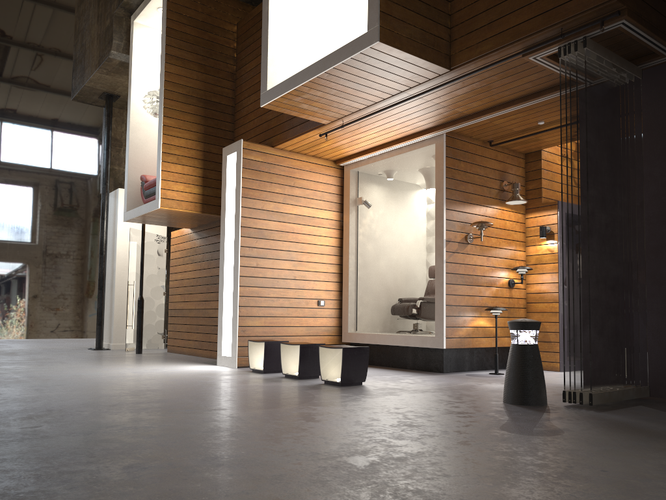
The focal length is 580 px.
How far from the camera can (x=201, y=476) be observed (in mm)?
2457

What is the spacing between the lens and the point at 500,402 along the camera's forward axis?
477cm

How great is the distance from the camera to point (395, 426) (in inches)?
143

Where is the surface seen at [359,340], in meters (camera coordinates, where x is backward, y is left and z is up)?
(-8.33, -0.39, -0.89)

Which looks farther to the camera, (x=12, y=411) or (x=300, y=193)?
(x=300, y=193)

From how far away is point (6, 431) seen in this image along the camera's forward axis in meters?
3.32

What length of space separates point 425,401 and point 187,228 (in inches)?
259

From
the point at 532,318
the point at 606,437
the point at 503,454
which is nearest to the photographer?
the point at 503,454

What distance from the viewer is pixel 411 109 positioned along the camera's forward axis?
21.6 ft

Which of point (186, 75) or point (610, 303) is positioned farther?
point (186, 75)

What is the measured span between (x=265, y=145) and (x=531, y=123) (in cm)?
352

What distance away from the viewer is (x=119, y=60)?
9987 mm

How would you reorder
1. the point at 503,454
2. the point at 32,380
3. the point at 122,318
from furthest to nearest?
1. the point at 122,318
2. the point at 32,380
3. the point at 503,454

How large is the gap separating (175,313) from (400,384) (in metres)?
5.83

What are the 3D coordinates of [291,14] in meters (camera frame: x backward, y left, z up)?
(-6.69, 0.49, 3.07)

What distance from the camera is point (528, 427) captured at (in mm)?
3680

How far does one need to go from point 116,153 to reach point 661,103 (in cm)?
1036

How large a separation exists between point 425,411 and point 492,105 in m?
3.78

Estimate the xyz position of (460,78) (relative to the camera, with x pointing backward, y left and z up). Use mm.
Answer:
(-5533, -1221, 1923)

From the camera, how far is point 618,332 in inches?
189

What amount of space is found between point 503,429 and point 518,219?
201 inches

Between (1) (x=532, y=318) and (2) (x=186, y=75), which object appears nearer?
(1) (x=532, y=318)

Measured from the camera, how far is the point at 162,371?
706cm
